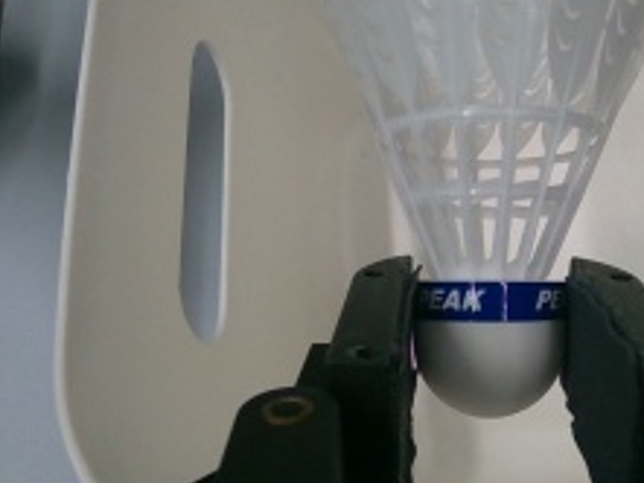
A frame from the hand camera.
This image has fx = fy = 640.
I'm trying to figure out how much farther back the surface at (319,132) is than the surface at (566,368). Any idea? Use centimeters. 15.8 centimeters.
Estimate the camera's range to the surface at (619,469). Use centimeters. 7.1 centimeters.
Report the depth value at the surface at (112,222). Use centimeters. 13.2 centimeters.
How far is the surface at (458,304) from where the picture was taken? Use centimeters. 8.3 centimeters.
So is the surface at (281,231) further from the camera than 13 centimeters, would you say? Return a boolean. True
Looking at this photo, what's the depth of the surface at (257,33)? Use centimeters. 20.6 centimeters.
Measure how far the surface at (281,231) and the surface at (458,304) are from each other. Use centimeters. 13.3 centimeters.
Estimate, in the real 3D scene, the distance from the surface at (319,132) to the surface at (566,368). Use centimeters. 17.3 centimeters.
